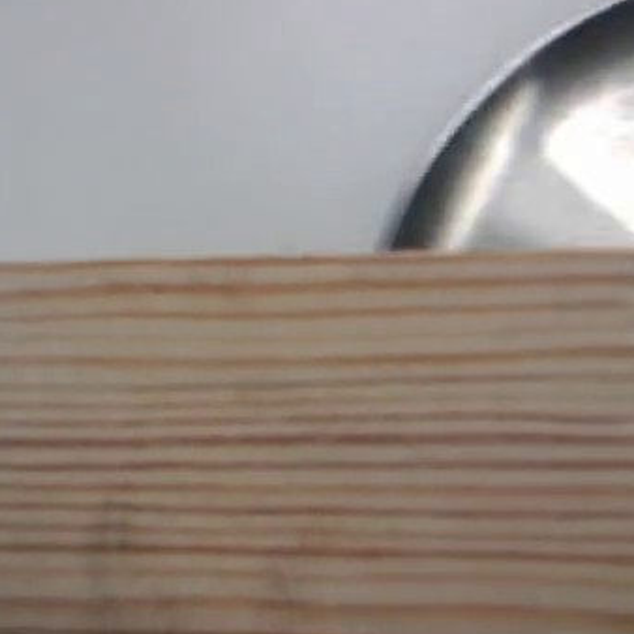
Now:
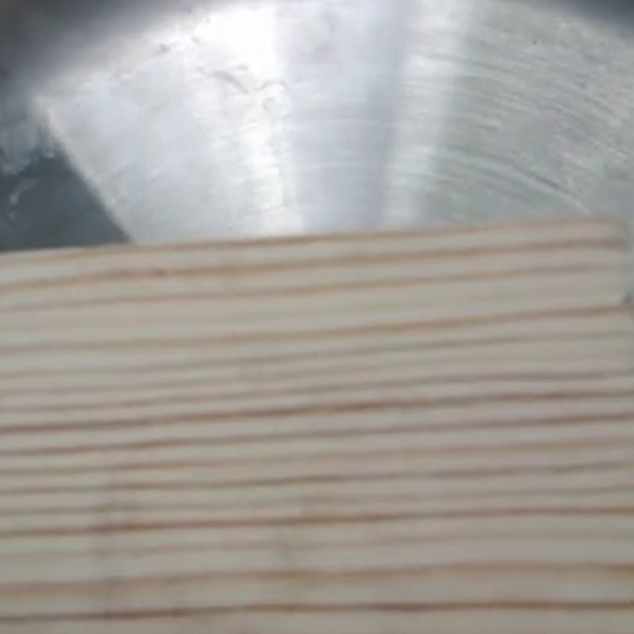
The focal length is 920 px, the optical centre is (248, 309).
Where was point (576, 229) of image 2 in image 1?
moved
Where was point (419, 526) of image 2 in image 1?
moved
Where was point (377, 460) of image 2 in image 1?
moved
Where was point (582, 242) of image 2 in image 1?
moved
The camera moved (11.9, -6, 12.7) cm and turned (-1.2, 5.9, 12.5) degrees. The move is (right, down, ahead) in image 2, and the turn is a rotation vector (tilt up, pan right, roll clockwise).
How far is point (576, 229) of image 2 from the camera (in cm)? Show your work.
Match in image 1: it moved, so can't triangulate
Estimated depth ≈ 8.6 cm
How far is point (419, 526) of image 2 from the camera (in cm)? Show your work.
Match in image 1: it moved, so can't triangulate
Estimated depth ≈ 8.0 cm
